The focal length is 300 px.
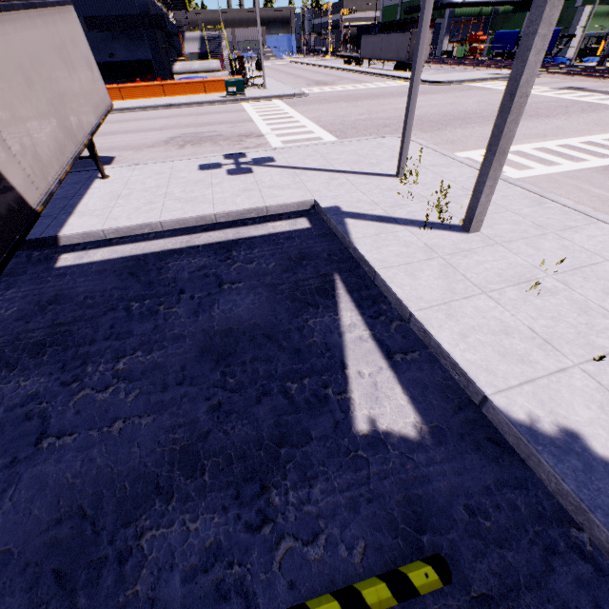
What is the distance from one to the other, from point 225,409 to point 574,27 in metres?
61.2

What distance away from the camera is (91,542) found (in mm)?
3215

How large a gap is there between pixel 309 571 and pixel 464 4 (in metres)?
68.8

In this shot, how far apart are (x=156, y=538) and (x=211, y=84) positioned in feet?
103

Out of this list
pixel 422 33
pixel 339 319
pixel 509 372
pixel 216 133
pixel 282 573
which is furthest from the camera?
pixel 216 133

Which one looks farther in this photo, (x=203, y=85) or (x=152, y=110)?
(x=203, y=85)

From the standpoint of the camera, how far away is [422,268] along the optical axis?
203 inches

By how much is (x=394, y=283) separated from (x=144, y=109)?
25179mm

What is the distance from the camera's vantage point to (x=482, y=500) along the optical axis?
340 cm

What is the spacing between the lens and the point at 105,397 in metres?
4.43

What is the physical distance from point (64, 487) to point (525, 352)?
5.77 m

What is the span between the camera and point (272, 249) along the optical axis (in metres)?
7.00

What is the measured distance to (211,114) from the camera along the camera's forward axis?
19.5 metres

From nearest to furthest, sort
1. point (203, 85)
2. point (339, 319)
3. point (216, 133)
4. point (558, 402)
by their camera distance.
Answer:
point (558, 402), point (339, 319), point (216, 133), point (203, 85)

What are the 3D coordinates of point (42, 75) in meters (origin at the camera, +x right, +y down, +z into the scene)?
(-5.77, -5.04, 6.71)

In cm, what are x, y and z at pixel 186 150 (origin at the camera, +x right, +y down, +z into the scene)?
(-500, -649, 1286)

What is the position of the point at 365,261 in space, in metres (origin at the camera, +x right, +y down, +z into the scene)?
(1.11, -0.78, 5.50)

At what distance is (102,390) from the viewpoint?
4.50 m

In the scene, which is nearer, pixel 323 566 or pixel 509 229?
pixel 323 566

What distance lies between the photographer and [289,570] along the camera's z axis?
3020 millimetres

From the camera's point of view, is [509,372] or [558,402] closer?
[558,402]

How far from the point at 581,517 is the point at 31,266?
9.74 m

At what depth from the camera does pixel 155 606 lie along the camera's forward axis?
2.86m
